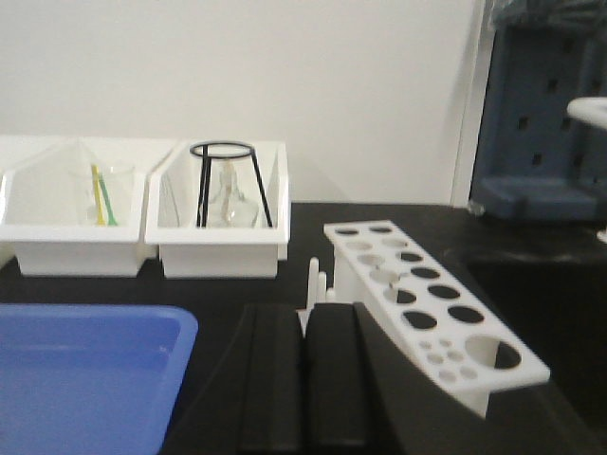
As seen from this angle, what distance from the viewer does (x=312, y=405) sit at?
8.0cm

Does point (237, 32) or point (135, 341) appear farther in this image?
point (237, 32)

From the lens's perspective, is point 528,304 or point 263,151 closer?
point 528,304

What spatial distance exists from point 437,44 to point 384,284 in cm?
51.4

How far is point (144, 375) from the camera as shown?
38.4 centimetres

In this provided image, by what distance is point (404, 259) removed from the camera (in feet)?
1.267

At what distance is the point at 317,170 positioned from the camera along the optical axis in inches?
30.95

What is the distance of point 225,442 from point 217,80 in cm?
71.3

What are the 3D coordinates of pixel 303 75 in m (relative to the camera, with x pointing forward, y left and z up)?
(0.730, -0.003, 0.218)

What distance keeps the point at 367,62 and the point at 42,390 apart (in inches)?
23.66

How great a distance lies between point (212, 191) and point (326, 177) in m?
0.261

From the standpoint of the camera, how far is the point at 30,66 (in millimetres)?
710

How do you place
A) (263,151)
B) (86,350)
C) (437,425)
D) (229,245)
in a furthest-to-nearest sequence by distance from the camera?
(263,151), (229,245), (86,350), (437,425)

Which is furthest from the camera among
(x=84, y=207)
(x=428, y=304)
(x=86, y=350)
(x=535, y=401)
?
(x=84, y=207)

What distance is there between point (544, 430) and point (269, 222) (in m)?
0.393

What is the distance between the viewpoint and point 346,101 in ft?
2.452

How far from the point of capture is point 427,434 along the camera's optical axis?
0.066m

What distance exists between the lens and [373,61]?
727 mm

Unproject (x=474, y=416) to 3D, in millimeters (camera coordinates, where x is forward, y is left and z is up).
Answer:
(73, -27, -31)

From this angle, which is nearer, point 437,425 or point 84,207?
point 437,425

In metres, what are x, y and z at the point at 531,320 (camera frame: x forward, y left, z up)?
(0.600, -0.292, -0.135)

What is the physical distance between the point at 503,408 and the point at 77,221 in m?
0.565

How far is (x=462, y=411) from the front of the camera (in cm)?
7.4
